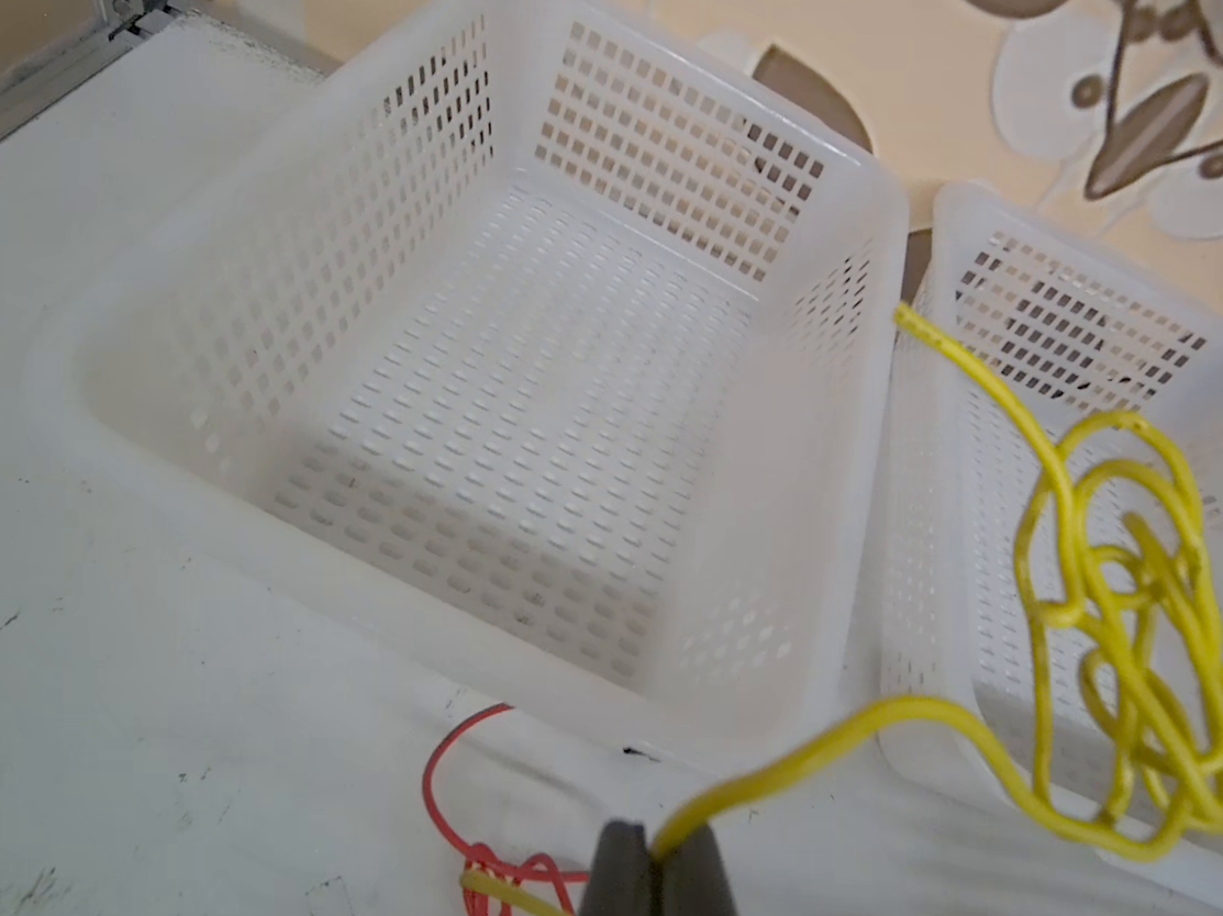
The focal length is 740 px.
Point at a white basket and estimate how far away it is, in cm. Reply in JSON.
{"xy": [480, 368], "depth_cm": 37.9}
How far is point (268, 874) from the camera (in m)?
0.250
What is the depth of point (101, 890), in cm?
23.4
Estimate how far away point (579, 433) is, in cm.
38.0
